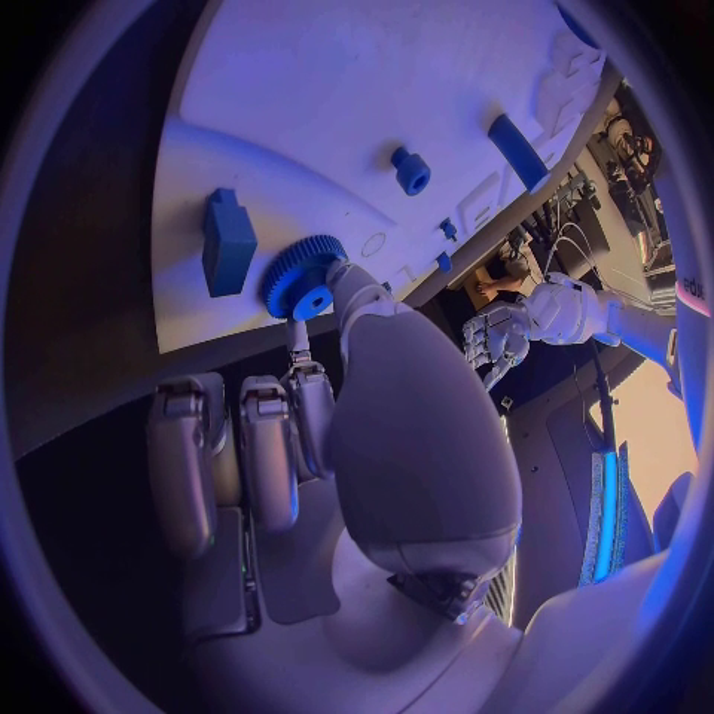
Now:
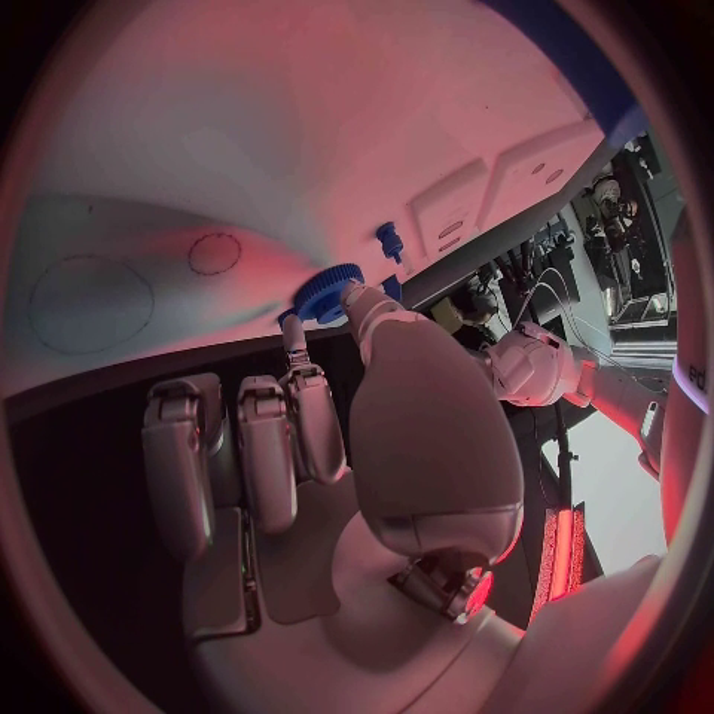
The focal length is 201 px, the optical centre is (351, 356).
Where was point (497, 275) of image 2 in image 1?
[527, 238]
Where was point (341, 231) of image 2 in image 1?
[424, 227]
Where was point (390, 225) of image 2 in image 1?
[448, 219]
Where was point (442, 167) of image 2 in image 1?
[475, 182]
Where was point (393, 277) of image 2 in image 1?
[444, 253]
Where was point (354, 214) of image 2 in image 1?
[432, 217]
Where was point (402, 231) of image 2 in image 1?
[454, 221]
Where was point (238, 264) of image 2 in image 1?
[377, 249]
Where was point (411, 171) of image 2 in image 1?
[460, 190]
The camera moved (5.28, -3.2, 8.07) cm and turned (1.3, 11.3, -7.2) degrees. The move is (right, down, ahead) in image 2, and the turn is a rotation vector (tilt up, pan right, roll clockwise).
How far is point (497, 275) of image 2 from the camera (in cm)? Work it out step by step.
Match in image 1: (527, 238)
Lens distortion: too large to triangulate
Depth ≈ 104.3 cm
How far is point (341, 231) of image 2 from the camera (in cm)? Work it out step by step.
Match in image 1: (424, 227)
Lens distortion: too large to triangulate
Depth ≈ 10.4 cm
